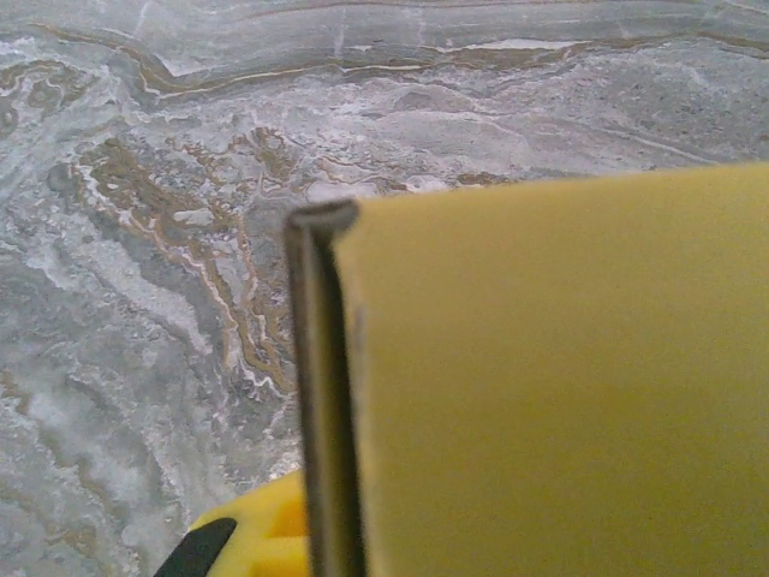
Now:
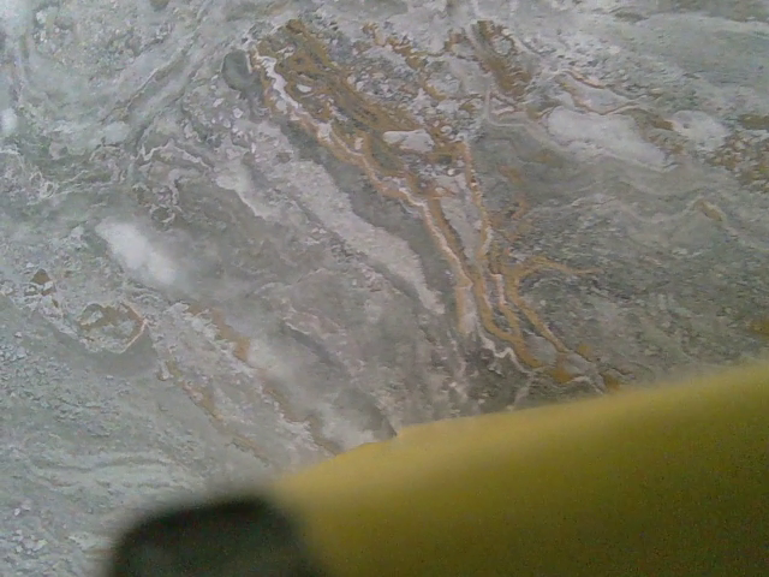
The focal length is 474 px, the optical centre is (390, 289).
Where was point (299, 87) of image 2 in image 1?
[109, 185]
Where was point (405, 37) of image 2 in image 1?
[198, 143]
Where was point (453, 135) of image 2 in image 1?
[230, 209]
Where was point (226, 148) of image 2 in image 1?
[40, 236]
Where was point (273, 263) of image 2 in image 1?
[66, 325]
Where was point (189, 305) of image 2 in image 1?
out of view
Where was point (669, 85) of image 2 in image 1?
[404, 159]
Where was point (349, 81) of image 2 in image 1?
[150, 177]
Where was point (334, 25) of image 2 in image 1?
[143, 140]
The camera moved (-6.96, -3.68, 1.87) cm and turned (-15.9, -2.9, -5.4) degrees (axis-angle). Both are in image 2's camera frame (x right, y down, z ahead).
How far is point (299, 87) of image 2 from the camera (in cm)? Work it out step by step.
In image 1: (109, 185)
Lens distortion: small
Without the rotation = (109, 185) rotated by (15.9, 2.9, 5.4) degrees = (129, 11)
Parallax in x = 129 − 299 = -170 px
Pixels from centre = 129 − 390 = -261 px
Depth = (focal length × move right − pixels from centre × move ahead) / parallax = (474 × (-6.96) − (-261) × 1.87) / (-170) = (-3299.04 − (-488.07)) / (-170) = -2810.97 / (-170) = 16.5 cm
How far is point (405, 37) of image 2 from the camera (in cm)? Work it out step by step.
In image 1: (198, 143)
Lens distortion: small
Without the rotation = (198, 143) rotated by (15.9, 2.9, 5.4) degrees = (223, -34)
Parallax in x = 223 − 405 = -182 px
Pixels from centre = 223 − 390 = -167 px
Depth = (focal length × move right − pixels from centre × move ahead) / parallax = (474 × (-6.96) − (-167) × 1.87) / (-182) = (-3299.04 − (-312.29)) / (-182) = -2986.75 / (-182) = 16.4 cm
